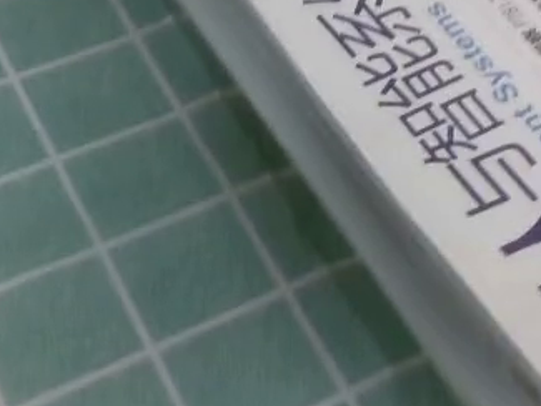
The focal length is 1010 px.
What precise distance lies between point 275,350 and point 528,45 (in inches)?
4.98

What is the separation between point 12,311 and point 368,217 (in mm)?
128

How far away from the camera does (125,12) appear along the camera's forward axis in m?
0.405

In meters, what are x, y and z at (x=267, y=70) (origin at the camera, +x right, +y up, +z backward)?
(-0.001, 0.040, -0.307)

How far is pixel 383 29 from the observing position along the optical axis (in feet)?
0.952

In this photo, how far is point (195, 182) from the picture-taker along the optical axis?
0.365 metres

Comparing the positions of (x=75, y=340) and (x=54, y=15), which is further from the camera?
(x=54, y=15)

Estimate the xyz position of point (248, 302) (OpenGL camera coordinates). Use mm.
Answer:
(-7, -33, -342)

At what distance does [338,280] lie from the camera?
1.141 ft

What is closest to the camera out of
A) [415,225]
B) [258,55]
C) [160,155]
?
[415,225]

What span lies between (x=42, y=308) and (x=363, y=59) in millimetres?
137

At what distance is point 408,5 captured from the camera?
0.295 meters

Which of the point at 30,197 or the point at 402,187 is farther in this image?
the point at 30,197

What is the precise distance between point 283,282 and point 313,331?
0.81 inches

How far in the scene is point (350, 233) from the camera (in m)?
0.283

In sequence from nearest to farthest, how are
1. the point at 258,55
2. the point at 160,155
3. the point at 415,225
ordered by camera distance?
the point at 415,225 < the point at 258,55 < the point at 160,155

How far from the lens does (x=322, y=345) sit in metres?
0.335

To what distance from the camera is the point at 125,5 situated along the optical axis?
40.7 centimetres

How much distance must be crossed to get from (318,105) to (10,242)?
0.129 m

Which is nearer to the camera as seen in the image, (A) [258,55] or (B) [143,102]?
(A) [258,55]

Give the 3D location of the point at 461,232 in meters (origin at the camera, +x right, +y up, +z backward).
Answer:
(0.048, -0.007, -0.253)

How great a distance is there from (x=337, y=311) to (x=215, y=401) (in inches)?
2.01

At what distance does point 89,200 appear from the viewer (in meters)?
0.359
